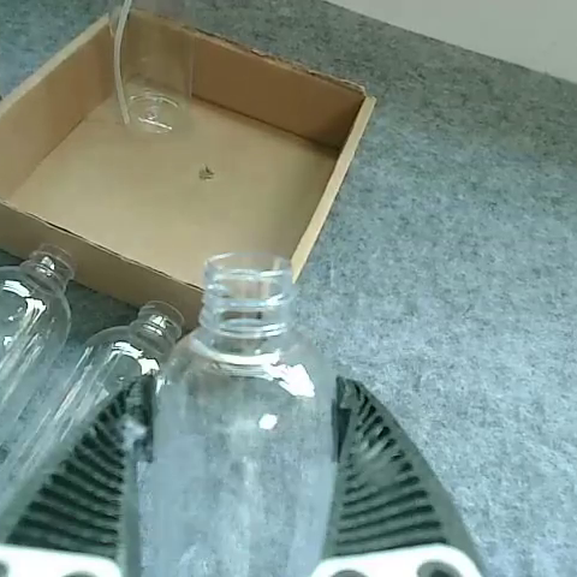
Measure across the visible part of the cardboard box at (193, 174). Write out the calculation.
Actual size ≈ 15.2 cm
Endpoints: (4, 99), (321, 225)
Apparent size = √((321 - 4)² + (225 - 99)²) = 341 px
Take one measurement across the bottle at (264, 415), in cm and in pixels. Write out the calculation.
Actual size ≈ 3.8 cm
Endpoints: (155, 415), (334, 415)
Apparent size = 334 - 155 = 179 px
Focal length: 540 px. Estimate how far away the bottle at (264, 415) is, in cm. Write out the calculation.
Depth = focal length · actual size / apparent size = 540 · 3.8 / 179 = 11.5 cm
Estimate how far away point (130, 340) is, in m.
0.20
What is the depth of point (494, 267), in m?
0.29
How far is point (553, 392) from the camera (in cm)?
25.1
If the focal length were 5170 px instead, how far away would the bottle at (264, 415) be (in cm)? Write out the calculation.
Depth = focal length · actual size / apparent size = 5170 · 3.8 / 179 = 109.8 cm
